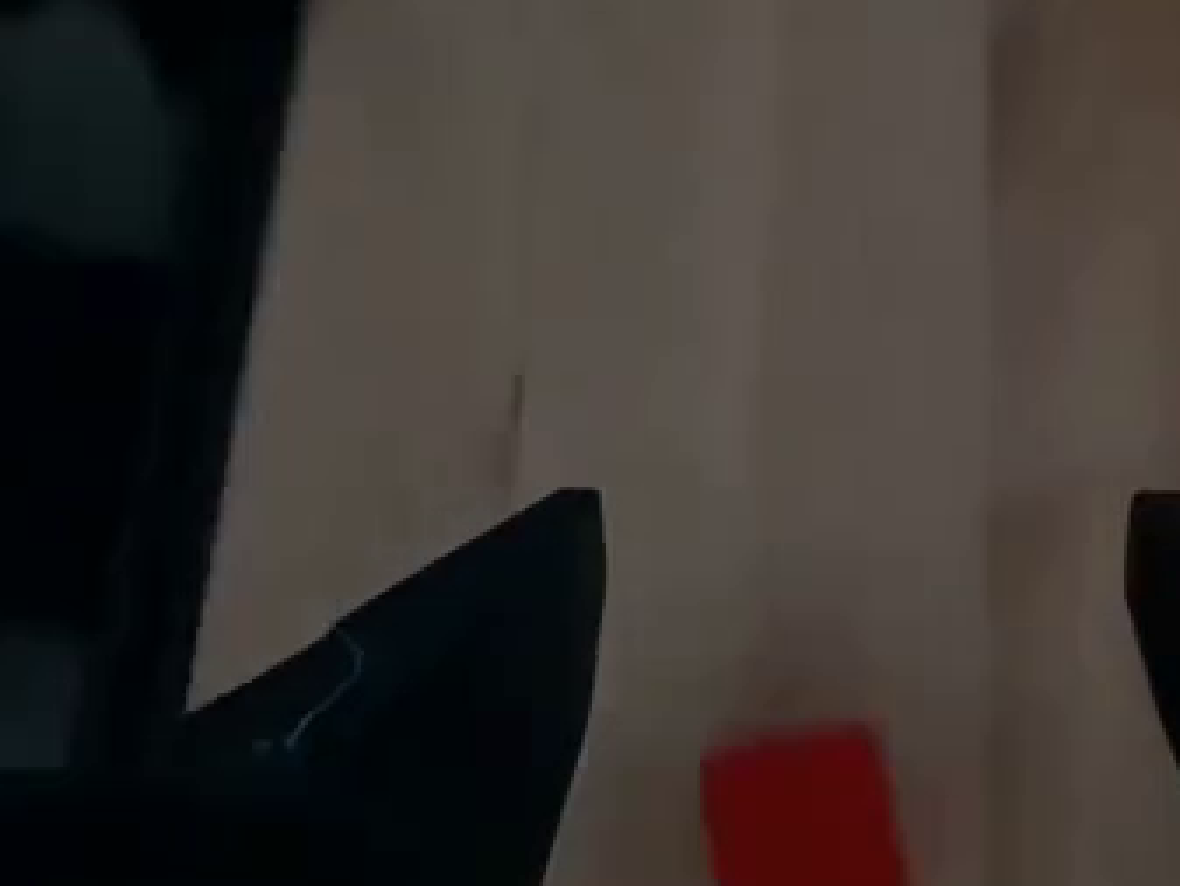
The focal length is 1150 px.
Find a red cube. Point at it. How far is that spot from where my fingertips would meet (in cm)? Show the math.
Where the fingertips would meet: at (875, 532), depth ≈ 10.9 cm
Red cube: at (807, 831), depth ≈ 21.0 cm
Ahead = object depth − fingertip depth = 21.0 − 10.9 = 10.1 cm
Right of the fingertips ≈ -0.3 cm
Down from the fingertips ≈ 7.3 cm
Distance = √(ahead² + right² + down²) = √(10.1² + (-0.3)² + 7.3²) = 12.5 cm
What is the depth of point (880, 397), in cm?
23.1
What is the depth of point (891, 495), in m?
0.226
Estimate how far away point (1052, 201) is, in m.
0.242
